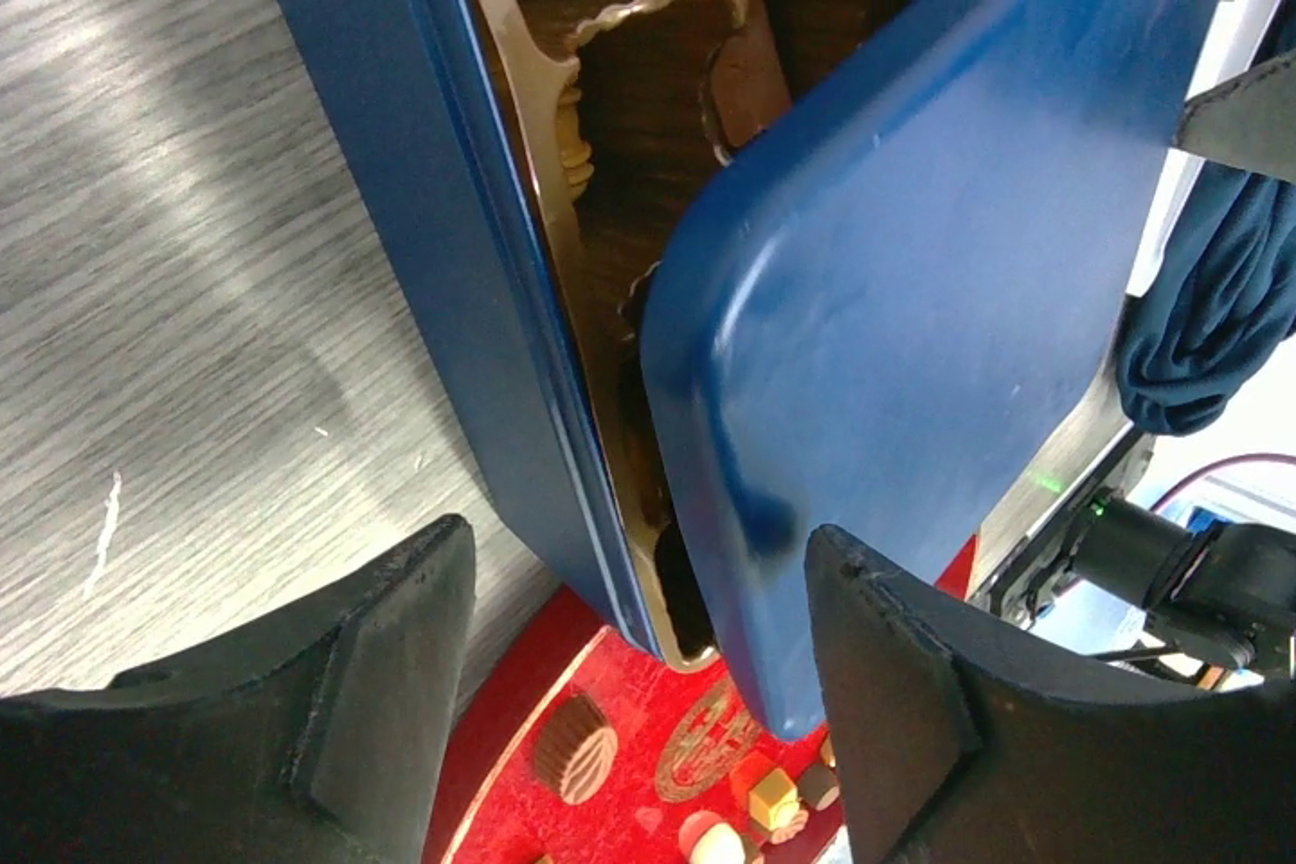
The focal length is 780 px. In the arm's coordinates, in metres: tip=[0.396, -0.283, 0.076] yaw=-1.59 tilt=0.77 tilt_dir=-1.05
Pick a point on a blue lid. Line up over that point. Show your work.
Blue lid: pixel (890, 279)
Spot straight below the gripper: (636, 530)
Gap right in the picture ≈ 0.039 m
Gap up in the picture ≈ 0.047 m
Picture right, in the arm's axes = (cos(yaw), sin(yaw)) = (cos(-1.59), sin(-1.59)) = (-0.019, -1.000)
Picture up, in the arm's axes = (-sin(yaw), cos(yaw)) = (1.000, -0.019)
Move = gap right × picture right + gap up × picture up = 0.039 × (-0.019, -1.000) + 0.047 × (1.000, -0.019) = (0.046, -0.040) m
Target = tip + move = (0.396, -0.283) + (0.046, -0.040) = (0.442, -0.323) m
Distance to move = √(0.046² + (-0.040)²) = 0.061 m
Already lined up (within 0.02 m)? 0.061 ≥ 0.02, so no
